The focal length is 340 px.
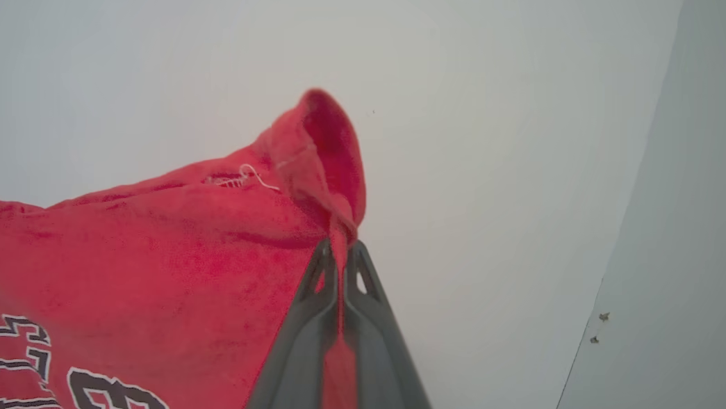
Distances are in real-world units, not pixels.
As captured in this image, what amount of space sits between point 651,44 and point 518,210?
7.57 inches

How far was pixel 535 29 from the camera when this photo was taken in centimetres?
31.2

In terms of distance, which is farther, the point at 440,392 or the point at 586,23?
the point at 440,392

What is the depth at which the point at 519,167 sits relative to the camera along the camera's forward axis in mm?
300

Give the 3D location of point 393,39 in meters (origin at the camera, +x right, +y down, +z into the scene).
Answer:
(0.028, -0.146, 0.300)

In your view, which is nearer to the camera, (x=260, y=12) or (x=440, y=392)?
(x=260, y=12)

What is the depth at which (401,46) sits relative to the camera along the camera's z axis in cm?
30.0

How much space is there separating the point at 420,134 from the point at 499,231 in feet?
0.380

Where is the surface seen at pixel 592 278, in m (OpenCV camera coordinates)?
(0.231, 0.074, 0.358)

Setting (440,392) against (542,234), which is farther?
(440,392)

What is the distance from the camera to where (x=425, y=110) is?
0.296 m

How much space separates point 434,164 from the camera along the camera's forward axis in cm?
30.7

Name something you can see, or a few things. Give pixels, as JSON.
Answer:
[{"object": "darker grey panel", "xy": [713, 218]}, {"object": "shirt", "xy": [136, 245]}]

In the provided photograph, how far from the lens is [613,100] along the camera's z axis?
312 millimetres

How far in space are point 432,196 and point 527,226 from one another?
88 millimetres

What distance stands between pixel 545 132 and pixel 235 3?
0.991 feet

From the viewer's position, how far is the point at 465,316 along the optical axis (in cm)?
37.8

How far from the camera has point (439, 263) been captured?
0.350 meters
